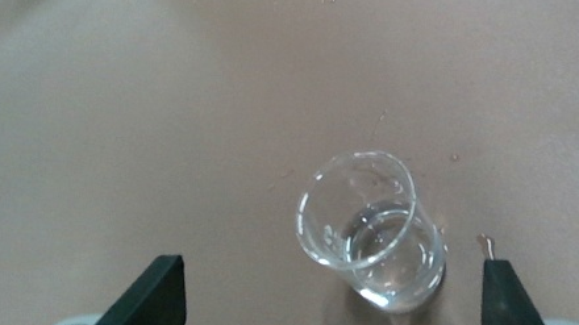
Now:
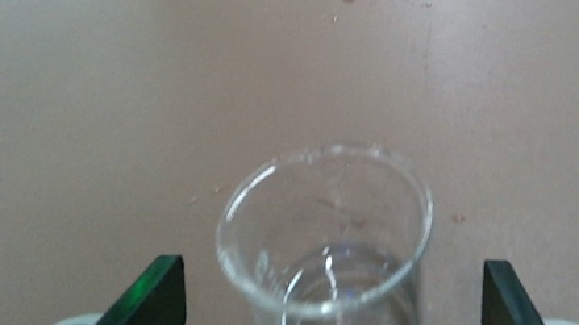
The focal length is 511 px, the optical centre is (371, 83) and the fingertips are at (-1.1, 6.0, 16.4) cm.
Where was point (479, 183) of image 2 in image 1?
[467, 126]
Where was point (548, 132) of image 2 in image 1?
[517, 69]
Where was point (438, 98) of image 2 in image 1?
[427, 57]
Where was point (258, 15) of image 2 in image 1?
[271, 10]
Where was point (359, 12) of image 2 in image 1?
out of view
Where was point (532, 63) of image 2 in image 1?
[499, 5]
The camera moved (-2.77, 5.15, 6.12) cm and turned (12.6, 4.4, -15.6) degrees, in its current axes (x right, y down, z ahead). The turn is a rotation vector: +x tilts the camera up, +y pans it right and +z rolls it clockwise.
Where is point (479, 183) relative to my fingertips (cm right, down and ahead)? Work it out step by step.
Match in image 1: (467, 126)
Lens distortion: small
With the camera's turn undone = (467, 126) rotated by (-12.6, -4.4, 15.6) degrees = (400, 261)
Shift in x = 400 − 479 = -79 px
Pixels from centre = 400 − 371 = 29 px
Depth = (focal length × move right − pixels from centre × move ahead) / shift = (511 × (-2.77) − 29 × 6.12) / (-79) = (-1415.47 − 177.48) / (-79) = -1592.95 / (-79) = 20.2 cm
Right of the camera = (x − centre x) × depth / focal length = (479 − 371) × 20.2 / 511 = 4.3 cm
Down from the camera = (y − centre y) × depth / focal length = (183 − 83) × 20.2 / 511 = 4.0 cm
Offset = (right, down, depth) − fingertips = (4.3, 4.0, 20.2) − (-1.1, 6.0, 16.4) = (5.4, -2.0, 3.8) cm
Would the fingertips close on that exact spot? no
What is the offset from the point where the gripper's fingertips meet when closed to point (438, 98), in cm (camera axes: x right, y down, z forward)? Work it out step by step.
Match in image 1: (427, 57)
Lens distortion: small
With the camera's turn undone = (427, 57) rotated by (-12.6, -4.4, 15.6) degrees = (378, 180)
Shift in y = 180 − 98 = 82 px
Pixels from centre = 180 − 83 = 97 px
Depth = (focal length × move down − pixels from centre × move ahead) / shift = (511 × 5.15 − 97 × 6.12) / 82 = (2631.65 − 593.64) / 82 = 2038.01 / 82 = 24.9 cm
Right of the camera = (x − centre x) × depth / focal length = (438 − 371) × 24.9 / 511 = 3.3 cm
Down from the camera = (y − centre y) × depth / focal length = (98 − 83) × 24.9 / 511 = 0.7 cm
Offset = (right, down, depth) − fingertips = (3.3, 0.7, 24.9) − (-1.1, 6.0, 16.4) = (4.4, -5.3, 8.5) cm
Would the fingertips close on that exact spot? no
